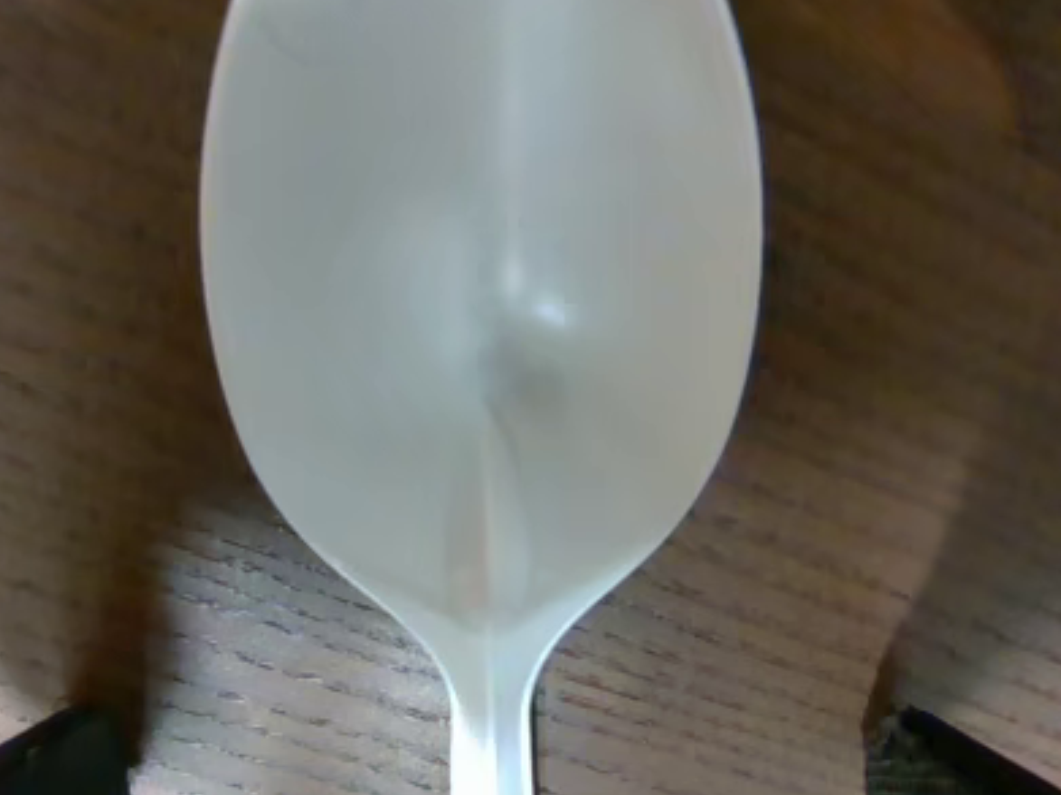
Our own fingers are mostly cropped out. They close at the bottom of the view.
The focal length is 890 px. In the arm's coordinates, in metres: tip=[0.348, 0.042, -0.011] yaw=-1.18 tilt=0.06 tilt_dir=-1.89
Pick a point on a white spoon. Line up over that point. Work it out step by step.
White spoon: pixel (481, 164)
Spot straight below the gripper: (474, 759)
Error right in the image ≈ 0.000 m
Error up in the image ≈ 0.064 m
Image right, in the arm's axes = (cos(yaw), sin(yaw)) = (cos(-1.18), sin(-1.18)) = (0.381, -0.925)
Image up, in the arm's axes = (-sin(yaw), cos(yaw)) = (0.925, 0.381)
Move = error right × image right + error up × image up = 0.000 × (0.381, -0.925) + 0.064 × (0.925, 0.381) = (0.059, 0.024) m
Target = tip + move = (0.348, 0.042) + (0.059, 0.024) = (0.407, 0.066) m
Length of the move = √(0.059² + 0.024²) = 0.064 m
Already lined up (within 0.02 m)? 0.064 ≥ 0.02, so no
